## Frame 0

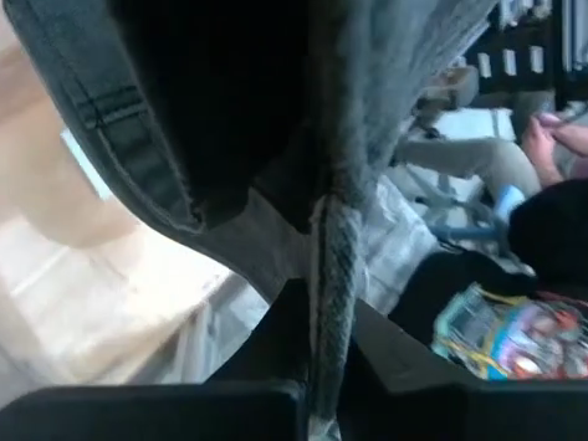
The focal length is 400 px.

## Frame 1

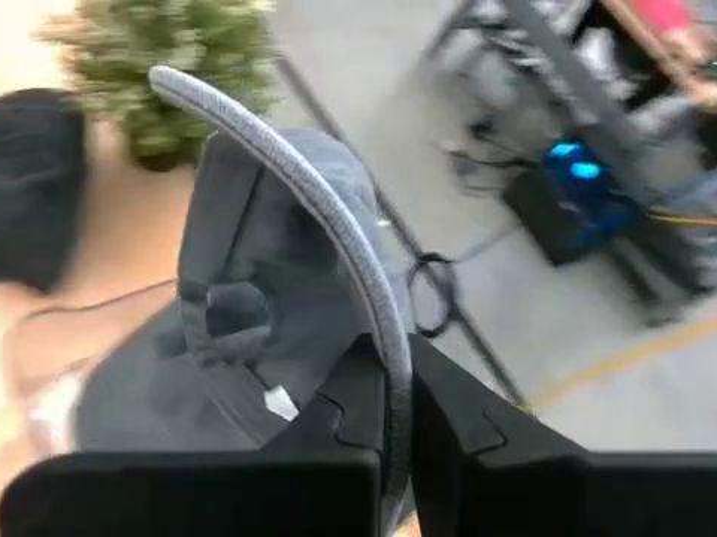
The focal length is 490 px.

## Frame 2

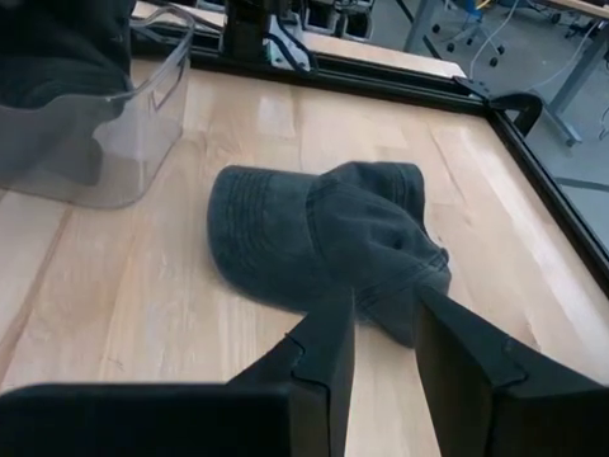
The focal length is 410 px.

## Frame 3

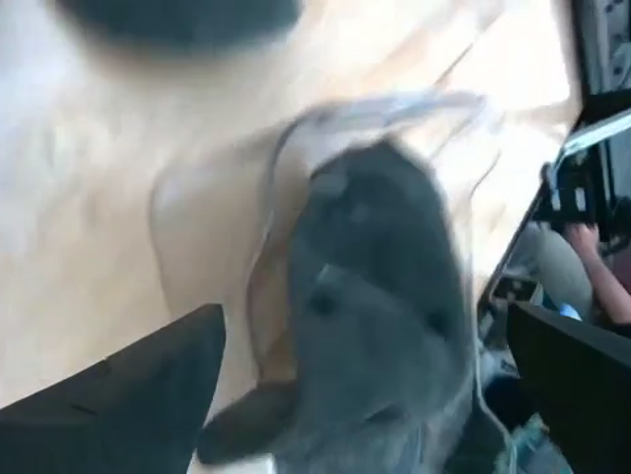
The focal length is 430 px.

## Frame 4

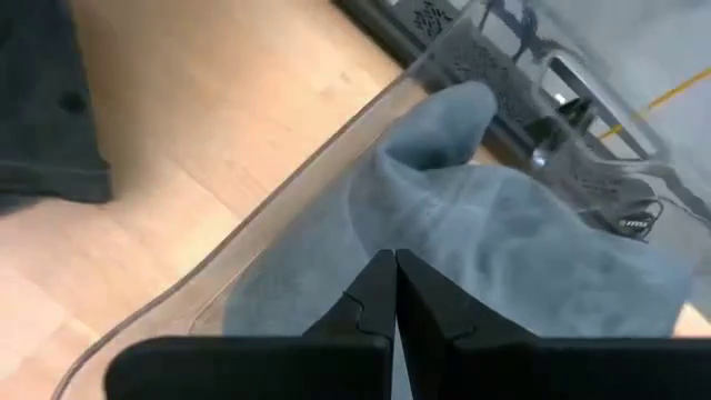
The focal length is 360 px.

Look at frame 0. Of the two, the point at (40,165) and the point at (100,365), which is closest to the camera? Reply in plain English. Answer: I'd say the point at (40,165).
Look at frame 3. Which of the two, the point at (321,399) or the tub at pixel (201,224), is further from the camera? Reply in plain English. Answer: The tub at pixel (201,224) is farther.
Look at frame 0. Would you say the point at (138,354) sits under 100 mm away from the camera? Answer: no
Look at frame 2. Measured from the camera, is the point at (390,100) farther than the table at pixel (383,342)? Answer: yes
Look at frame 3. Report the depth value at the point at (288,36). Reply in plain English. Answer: Maybe 259 mm.
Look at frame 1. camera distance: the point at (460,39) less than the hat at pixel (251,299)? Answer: no
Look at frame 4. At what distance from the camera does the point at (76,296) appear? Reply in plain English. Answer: That's 191 mm.
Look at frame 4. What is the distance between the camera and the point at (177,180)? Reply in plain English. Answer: 215 mm from the camera.
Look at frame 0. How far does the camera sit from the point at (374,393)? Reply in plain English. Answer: 62 mm.
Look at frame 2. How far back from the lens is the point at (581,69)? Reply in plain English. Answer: I'd estimate 2540 mm.
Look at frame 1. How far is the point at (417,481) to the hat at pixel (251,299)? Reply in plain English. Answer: 60 mm or so.
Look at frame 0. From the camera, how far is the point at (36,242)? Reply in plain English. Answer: Estimated at 194 mm.
